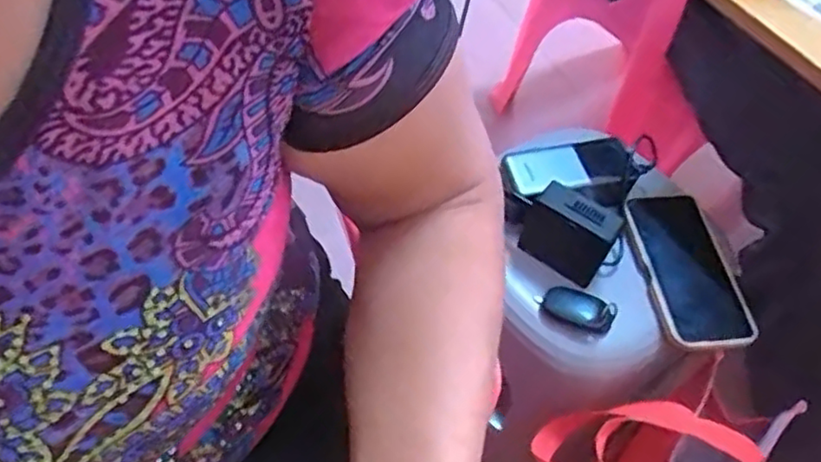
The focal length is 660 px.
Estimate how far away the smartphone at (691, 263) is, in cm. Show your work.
Edge pixels: (663, 196), (718, 347)
Actual size parallel to the image plane ≈ 15.2 cm
Apparent size = sqrt((718 - 663)^2 + (347 - 196)^2) = 161 px
Distance = focal length * actual size / apparent size = 660 * 15.2 / 161 = 62.3 cm
